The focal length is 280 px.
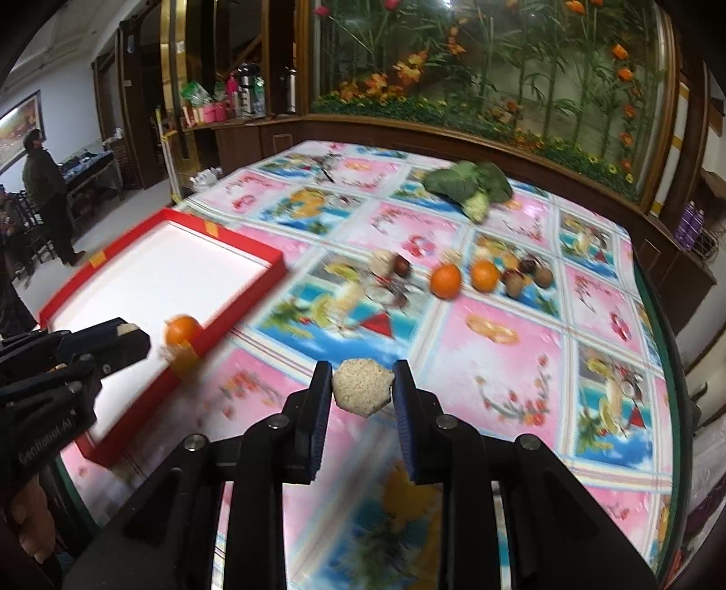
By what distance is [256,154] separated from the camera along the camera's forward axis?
127.3cm

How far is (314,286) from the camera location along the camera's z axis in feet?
0.834

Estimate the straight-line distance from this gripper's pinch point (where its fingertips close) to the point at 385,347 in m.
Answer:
0.081

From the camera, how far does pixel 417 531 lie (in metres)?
0.115

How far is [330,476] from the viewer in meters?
0.140

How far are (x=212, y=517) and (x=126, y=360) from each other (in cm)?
11.9

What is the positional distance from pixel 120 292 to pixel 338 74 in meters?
1.363

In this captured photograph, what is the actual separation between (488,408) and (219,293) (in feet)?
0.805

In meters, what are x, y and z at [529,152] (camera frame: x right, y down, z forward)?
(0.690, -0.597, 0.866)

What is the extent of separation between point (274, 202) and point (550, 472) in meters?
0.419

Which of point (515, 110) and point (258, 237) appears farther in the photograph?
point (515, 110)

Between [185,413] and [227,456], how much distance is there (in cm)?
13.1

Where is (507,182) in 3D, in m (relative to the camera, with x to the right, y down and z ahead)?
(0.207, -0.164, 0.329)

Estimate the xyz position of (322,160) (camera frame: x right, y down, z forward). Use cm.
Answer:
(-7.4, -27.7, 50.6)

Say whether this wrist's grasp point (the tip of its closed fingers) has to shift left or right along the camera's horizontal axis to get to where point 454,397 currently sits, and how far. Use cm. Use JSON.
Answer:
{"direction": "right", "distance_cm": 6.5}

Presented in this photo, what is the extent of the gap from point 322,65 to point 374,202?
1.222 metres

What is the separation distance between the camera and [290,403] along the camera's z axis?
0.091m

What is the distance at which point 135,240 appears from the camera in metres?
0.289

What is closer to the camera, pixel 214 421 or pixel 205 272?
pixel 214 421

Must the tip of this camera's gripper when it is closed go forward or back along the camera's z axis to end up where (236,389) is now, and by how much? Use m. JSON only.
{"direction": "forward", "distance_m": 0.048}

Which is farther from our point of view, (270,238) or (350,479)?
(270,238)

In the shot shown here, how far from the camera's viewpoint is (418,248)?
0.988 feet

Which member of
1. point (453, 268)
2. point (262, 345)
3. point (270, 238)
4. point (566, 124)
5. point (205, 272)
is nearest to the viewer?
point (262, 345)

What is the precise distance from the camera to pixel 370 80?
968 millimetres

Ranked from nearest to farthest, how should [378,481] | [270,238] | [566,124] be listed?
1. [378,481]
2. [270,238]
3. [566,124]

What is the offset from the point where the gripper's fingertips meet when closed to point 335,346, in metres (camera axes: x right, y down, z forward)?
(-0.019, -0.001, 0.080)

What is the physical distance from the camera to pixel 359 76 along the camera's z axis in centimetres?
99.4
